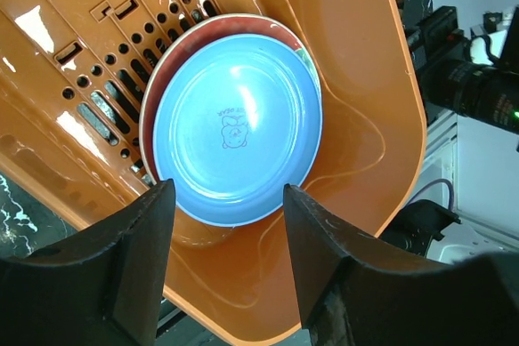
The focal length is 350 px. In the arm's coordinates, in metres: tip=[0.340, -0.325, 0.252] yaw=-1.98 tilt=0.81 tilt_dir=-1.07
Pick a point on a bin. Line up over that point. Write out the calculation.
Bin: at (65, 14)
Going straight down, the gripper lands at: (106, 113)
Offset right in the picture ≈ -0.029 m
Offset up in the picture ≈ 0.085 m
Picture right, in the arm's axes = (cos(yaw), sin(yaw)) = (cos(-1.98), sin(-1.98)) = (-0.398, -0.917)
Picture up, in the arm's axes = (-sin(yaw), cos(yaw)) = (0.917, -0.398)
Move = offset right * picture right + offset up * picture up = -0.029 * (-0.398, -0.917) + 0.085 * (0.917, -0.398) = (0.089, -0.007) m
Goal = tip + move = (0.340, -0.325) + (0.089, -0.007) = (0.429, -0.332) m
Distance to move = sqrt(0.089^2 + (-0.007)^2) = 0.089 m
Lined up already (within 0.02 m)? 0.089 >= 0.02, so no
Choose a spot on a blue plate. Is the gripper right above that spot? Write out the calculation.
Blue plate: at (237, 132)
Going straight down, the gripper lands at: (106, 113)
Offset right in the picture ≈ 0.127 m
Offset up in the picture ≈ -0.026 m
Picture right, in the arm's axes = (cos(yaw), sin(yaw)) = (cos(-1.98), sin(-1.98)) = (-0.398, -0.917)
Picture up, in the arm's axes = (-sin(yaw), cos(yaw)) = (0.917, -0.398)
Move = offset right * picture right + offset up * picture up = 0.127 * (-0.398, -0.917) + (-0.026) * (0.917, -0.398) = (-0.074, -0.106) m
Goal = tip + move = (0.340, -0.325) + (-0.074, -0.106) = (0.266, -0.431) m
Distance to move = sqrt((-0.074)^2 + (-0.106)^2) = 0.129 m
Lined up (within 0.02 m)? 0.129 >= 0.02, so no
